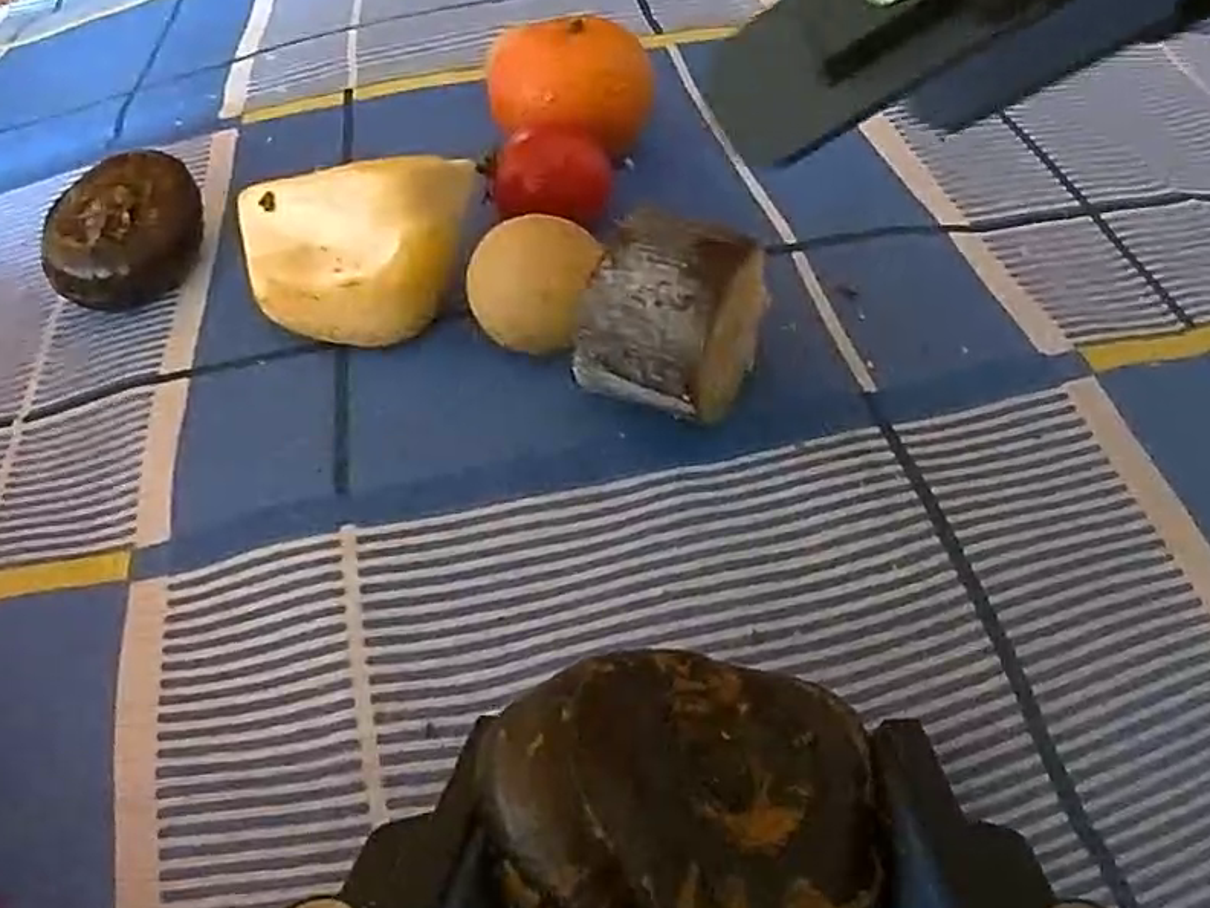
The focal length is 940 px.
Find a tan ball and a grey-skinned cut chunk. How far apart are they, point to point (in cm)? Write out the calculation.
Tan ball: pixel (533, 283), depth ≈ 16.4 cm
Grey-skinned cut chunk: pixel (671, 337), depth ≈ 14.3 cm
Difference across the image ≈ 2.9 cm
Depth difference = 16.4 - 14.3 = 2.1 cm
Straight-line distance = sqrt(difference across the image^2 + depth difference^2) = sqrt(2.9^2 + 2.1^2) = 3.6 cm
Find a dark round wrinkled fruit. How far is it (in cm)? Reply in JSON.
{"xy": [124, 230], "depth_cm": 17.7}
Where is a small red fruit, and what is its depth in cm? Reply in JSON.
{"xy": [552, 171], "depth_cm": 18.6}
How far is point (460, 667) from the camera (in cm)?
13.4
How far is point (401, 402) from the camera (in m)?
0.168
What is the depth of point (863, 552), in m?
0.146
